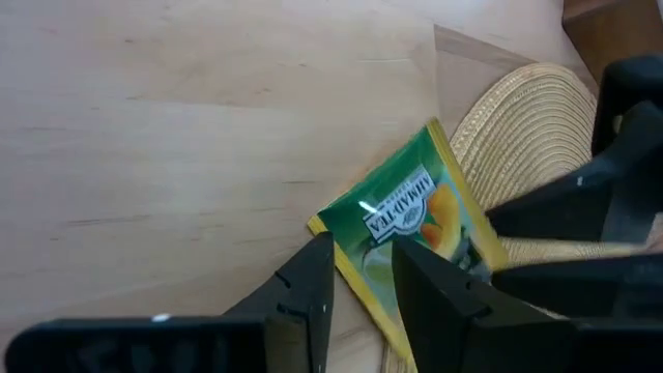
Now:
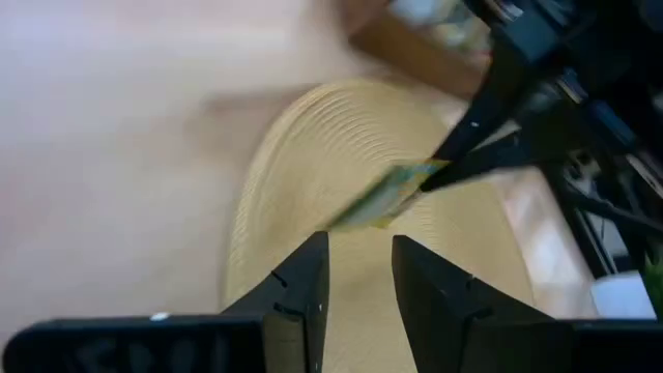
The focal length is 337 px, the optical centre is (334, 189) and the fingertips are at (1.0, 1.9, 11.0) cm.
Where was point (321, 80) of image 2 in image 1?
[537, 57]
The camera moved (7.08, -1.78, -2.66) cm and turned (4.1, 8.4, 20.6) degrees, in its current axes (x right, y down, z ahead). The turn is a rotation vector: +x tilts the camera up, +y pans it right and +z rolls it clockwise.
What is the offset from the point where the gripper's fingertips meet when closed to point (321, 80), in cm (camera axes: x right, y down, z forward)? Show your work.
Match in image 1: (537, 57)
Lens distortion: small
Corrected for the turn = (537, 57) rotated by (-4.1, -8.4, -20.6) degrees = (422, 42)
Disparity in x = 422 - 321 = 101 px
Pixels from centre = 422 - 334 = 88 px
Depth = (focal length * move right - pixels from centre * move ahead) / disparity = (337 * 7.08 - 88 * (-2.66)) / 101 = (2385.96 - (-234.08)) / 101 = 2620.04 / 101 = 25.9 cm
Right of the camera = (x - centre x) * depth / focal length = (321 - 334) * 25.9 / 337 = -1.0 cm
Down from the camera = (y - centre y) * depth / focal length = (80 - 189) * 25.9 / 337 = -8.4 cm
From the fingertips = (right, down, depth) - fingertips = (-1.0, -8.4, 25.9) - (1.0, 1.9, 11.0) = (-2.0, -10.3, 14.9) cm
Between the fingers? no
